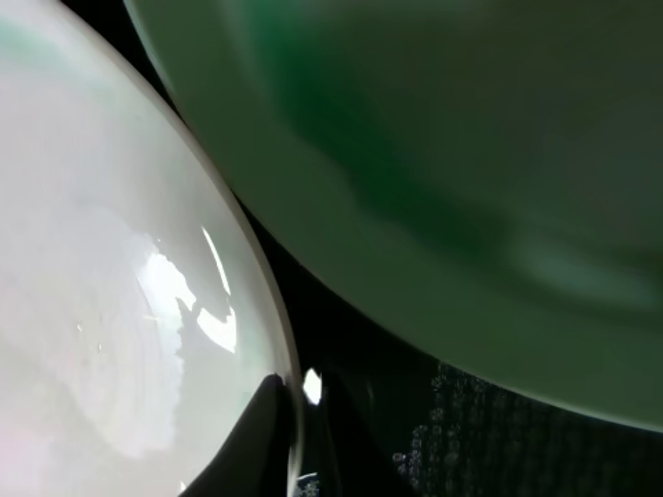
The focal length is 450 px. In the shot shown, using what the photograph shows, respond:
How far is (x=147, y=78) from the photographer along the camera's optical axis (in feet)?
0.277

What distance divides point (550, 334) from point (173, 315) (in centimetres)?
7.8

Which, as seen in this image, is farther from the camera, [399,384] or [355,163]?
[399,384]

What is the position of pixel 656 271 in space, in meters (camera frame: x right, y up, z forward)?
(0.060, -0.004, 0.088)

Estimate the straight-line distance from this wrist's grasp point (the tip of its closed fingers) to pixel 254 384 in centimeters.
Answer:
1.4

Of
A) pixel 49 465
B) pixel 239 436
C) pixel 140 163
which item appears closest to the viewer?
pixel 239 436

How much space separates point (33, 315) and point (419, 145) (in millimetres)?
100

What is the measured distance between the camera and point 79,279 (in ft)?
0.334

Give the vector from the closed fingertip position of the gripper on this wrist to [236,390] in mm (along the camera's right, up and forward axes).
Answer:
(-15, 1, 11)

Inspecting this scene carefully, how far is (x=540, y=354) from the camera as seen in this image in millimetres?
80

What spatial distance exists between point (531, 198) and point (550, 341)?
2.6 centimetres

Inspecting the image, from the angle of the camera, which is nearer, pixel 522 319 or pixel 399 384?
pixel 522 319

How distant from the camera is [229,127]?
0.257 feet

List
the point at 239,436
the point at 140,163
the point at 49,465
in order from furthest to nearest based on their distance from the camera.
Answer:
1. the point at 49,465
2. the point at 140,163
3. the point at 239,436

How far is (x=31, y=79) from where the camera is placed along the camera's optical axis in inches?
3.44

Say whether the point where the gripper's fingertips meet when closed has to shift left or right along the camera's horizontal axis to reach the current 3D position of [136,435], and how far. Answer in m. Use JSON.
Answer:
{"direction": "left", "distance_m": 0.043}

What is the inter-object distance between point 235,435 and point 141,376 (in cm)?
5.4

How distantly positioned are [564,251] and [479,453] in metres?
0.054

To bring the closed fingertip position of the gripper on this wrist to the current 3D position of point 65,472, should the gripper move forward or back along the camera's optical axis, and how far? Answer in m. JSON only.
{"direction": "forward", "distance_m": 0.024}

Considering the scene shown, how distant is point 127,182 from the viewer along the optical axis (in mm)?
93

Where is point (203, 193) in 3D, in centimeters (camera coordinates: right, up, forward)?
(-2.7, 1.1, 9.3)

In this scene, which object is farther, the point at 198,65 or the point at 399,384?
the point at 399,384

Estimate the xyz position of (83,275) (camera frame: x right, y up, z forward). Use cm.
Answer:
(-5.9, -0.6, 10.1)

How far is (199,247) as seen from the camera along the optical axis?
97 millimetres

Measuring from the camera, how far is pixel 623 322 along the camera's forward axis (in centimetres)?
8.4

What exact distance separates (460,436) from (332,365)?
1.39 inches

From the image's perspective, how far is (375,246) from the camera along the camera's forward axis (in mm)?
82
